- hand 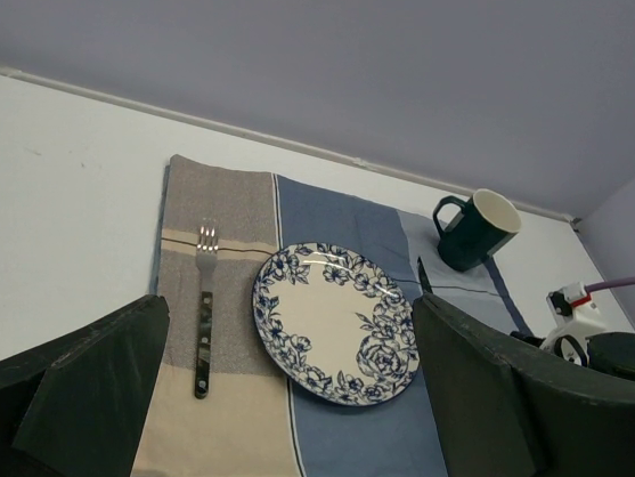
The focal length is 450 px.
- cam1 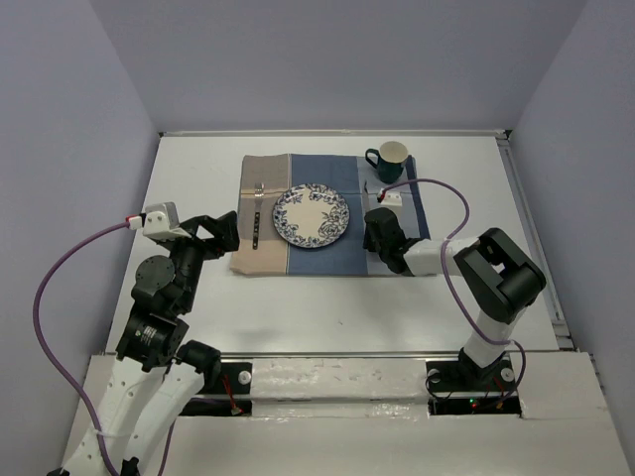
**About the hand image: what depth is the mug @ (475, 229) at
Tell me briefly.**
Around 622 millimeters.

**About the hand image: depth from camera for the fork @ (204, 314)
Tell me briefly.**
Its depth is about 466 millimeters.

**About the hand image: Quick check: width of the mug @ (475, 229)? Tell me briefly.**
121 millimeters

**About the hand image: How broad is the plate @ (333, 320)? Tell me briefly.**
About 210 millimeters across.

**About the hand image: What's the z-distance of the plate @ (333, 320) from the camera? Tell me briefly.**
About 528 millimeters from the camera.

